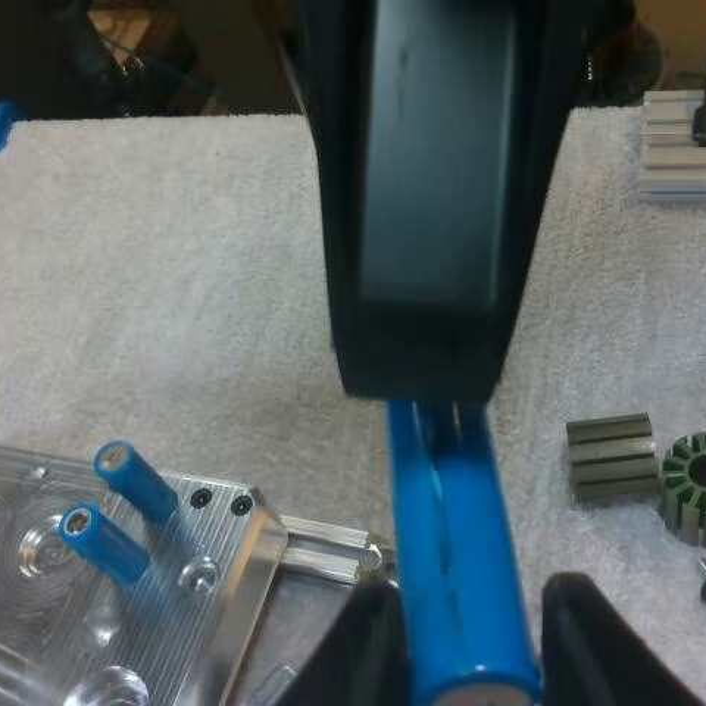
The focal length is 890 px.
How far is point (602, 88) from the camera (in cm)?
140.2
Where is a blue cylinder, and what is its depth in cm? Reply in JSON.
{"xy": [119, 464], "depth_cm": 39.0}
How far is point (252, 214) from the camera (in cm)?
61.8
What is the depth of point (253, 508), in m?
0.417
